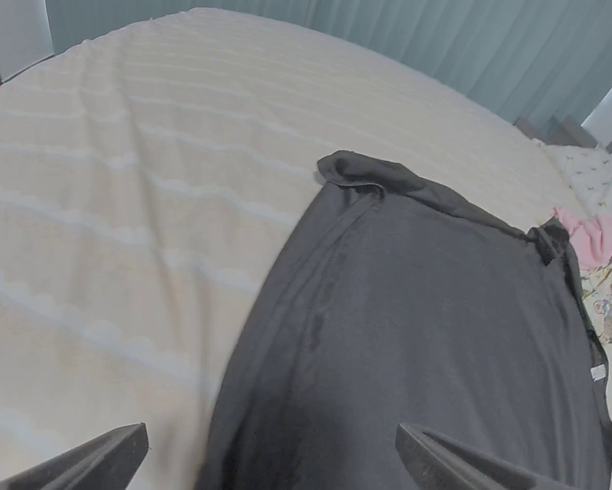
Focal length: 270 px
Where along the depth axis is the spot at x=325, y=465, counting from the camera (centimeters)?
Approximately 12.6 centimeters.
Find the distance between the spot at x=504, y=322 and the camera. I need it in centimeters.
Approximately 25.9 centimeters.
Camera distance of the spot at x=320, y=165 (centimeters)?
Approximately 28.5 centimeters.
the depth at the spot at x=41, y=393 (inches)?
Approximately 3.9 inches.
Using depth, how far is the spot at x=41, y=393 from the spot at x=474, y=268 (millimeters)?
Approximately 408 millimeters.
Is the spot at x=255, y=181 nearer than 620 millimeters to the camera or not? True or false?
True.
